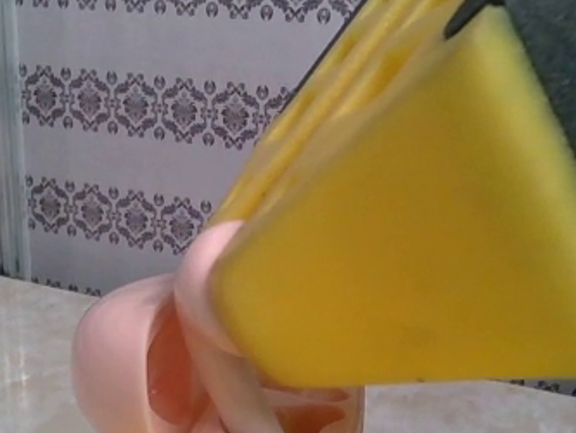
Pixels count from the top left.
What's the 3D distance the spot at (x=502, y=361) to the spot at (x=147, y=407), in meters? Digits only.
0.038
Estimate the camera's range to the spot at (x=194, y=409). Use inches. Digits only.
3.3
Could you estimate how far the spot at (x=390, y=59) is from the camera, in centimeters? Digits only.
7.3
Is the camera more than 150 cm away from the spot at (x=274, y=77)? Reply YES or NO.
NO.
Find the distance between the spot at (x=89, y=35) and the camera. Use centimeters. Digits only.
76.0
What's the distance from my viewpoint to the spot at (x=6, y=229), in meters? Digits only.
0.834
